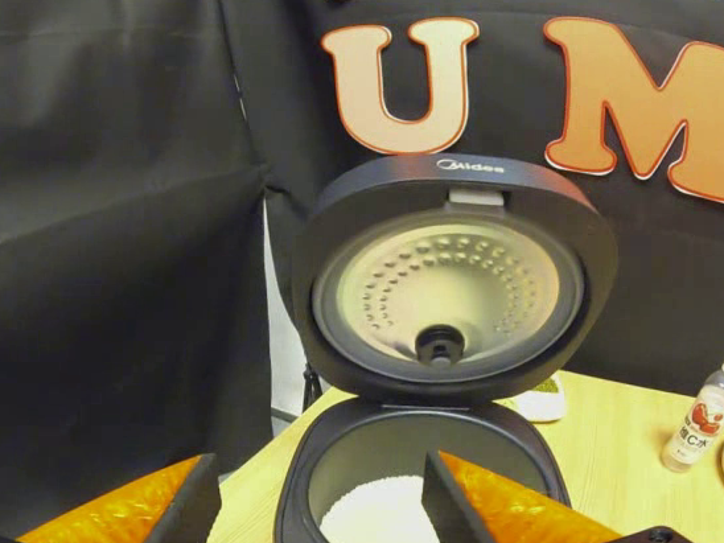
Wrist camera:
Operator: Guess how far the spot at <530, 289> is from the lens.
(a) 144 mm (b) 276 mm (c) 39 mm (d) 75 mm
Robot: b
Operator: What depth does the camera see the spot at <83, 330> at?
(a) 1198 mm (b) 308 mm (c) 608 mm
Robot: c
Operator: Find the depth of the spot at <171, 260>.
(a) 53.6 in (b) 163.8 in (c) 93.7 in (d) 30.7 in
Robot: d
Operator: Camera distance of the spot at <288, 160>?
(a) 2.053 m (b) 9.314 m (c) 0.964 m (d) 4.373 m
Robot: c
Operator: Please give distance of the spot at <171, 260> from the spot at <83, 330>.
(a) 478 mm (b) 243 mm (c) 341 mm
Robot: b
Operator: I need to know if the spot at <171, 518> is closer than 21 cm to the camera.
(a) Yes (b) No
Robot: a
